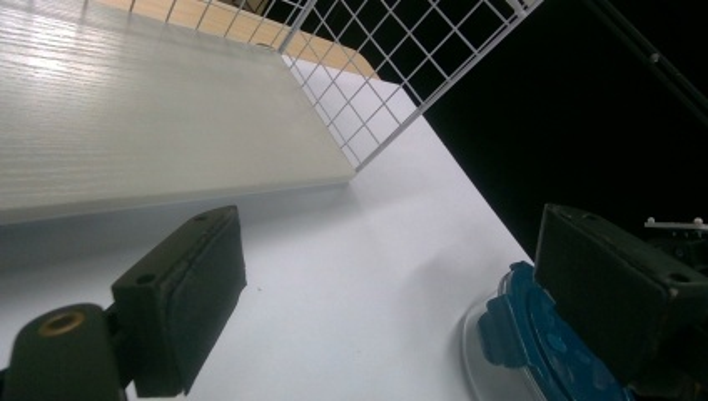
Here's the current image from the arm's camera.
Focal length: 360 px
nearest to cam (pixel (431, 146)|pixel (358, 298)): pixel (358, 298)
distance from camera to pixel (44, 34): 19.8 centimetres
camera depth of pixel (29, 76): 17.9 centimetres
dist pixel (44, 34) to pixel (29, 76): 3.6 centimetres
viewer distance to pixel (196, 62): 26.8 centimetres
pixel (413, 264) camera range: 32.7 centimetres
